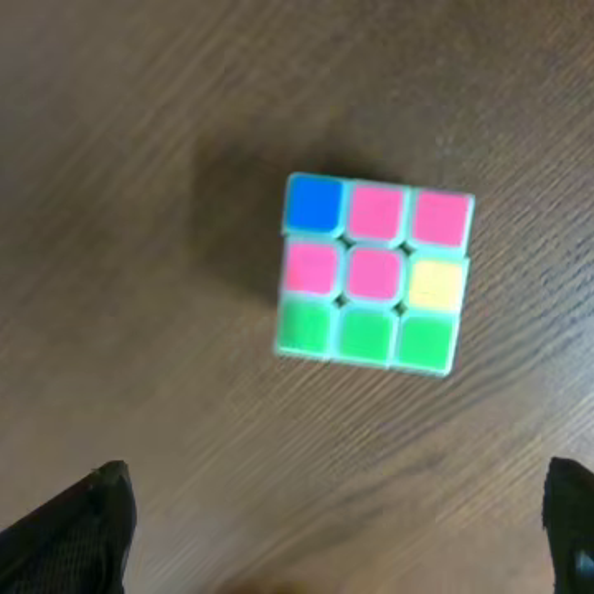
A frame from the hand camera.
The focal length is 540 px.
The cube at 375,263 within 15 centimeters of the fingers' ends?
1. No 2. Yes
2

